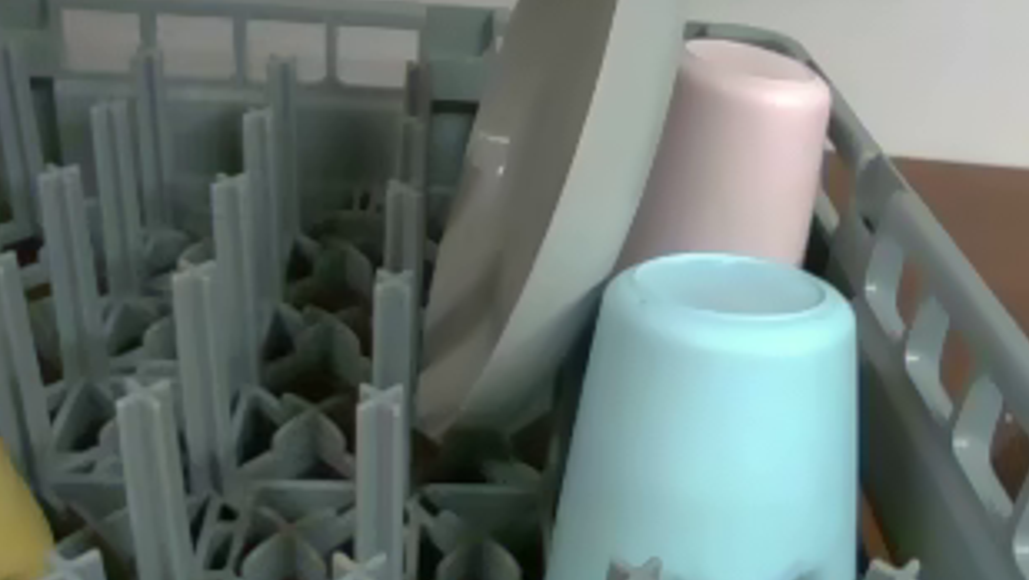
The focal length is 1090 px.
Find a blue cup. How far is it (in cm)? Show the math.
Location: (714, 435)
Edges: (571, 450), (856, 502)
Size in the image = sqrt((856 - 571)**2 + (502 - 450)**2) = 290 px
Real size ~ 6.6 cm
Depth = focal length * real size / size in the image = 1090 * 6.6 / 290 = 24.8 cm
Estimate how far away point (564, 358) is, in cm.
27.0
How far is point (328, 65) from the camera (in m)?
0.499
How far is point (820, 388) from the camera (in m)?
0.235
